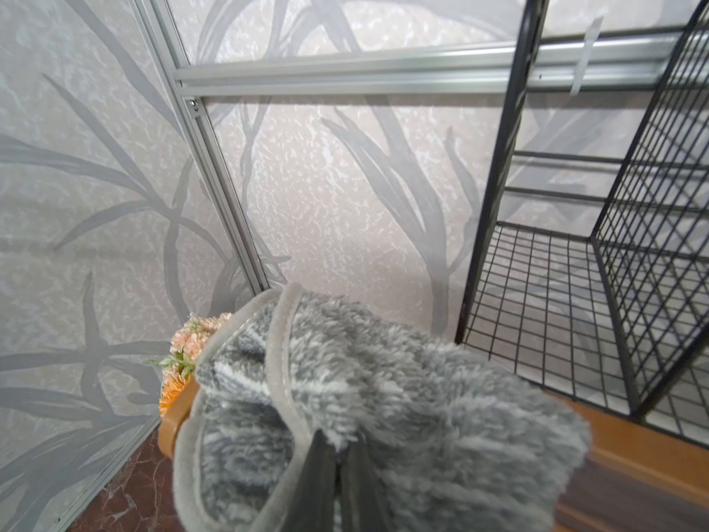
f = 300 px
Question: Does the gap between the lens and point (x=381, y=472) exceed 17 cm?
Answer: No

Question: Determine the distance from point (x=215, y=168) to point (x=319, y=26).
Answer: Around 28.4 cm

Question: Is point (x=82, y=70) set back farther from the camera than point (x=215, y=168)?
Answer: No

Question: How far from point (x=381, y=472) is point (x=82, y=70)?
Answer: Around 49.9 cm

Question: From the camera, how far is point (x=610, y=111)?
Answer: Around 26.3 cm

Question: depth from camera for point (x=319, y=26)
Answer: Around 31.8 cm

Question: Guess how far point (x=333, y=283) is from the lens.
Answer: Around 57.2 cm

